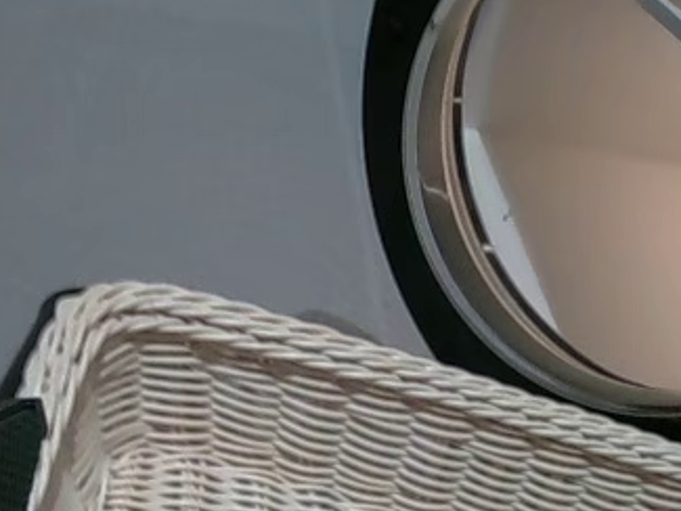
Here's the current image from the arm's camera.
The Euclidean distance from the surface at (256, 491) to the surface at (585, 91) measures 26 centimetres.
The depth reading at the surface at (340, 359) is 29 centimetres.
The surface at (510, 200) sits 44 centimetres from the camera.
